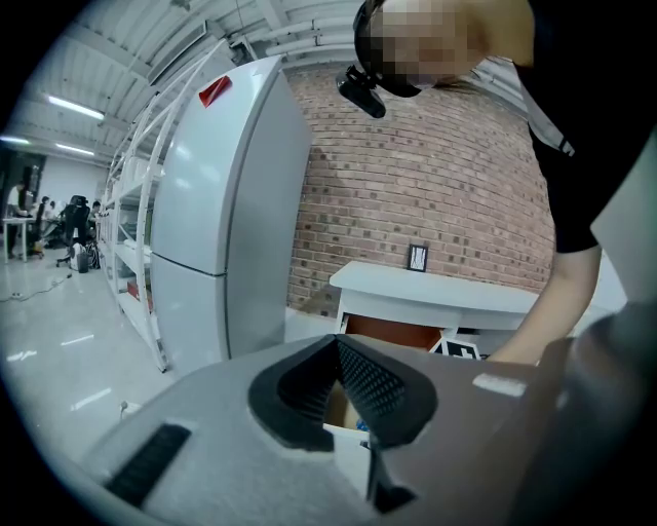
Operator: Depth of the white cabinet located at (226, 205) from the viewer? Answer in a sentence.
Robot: The white cabinet located at (226, 205) lies at roughly 0.370 metres from the camera.
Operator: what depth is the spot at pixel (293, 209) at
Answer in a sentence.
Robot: The camera depth at the spot at pixel (293, 209) is 0.805 metres.
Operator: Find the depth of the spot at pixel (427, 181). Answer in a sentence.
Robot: In this image, the depth of the spot at pixel (427, 181) is roughly 0.788 metres.
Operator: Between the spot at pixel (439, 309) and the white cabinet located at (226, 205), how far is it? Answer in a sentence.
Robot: The 3D distance between the white cabinet located at (226, 205) and the spot at pixel (439, 309) comes to 0.630 metres.
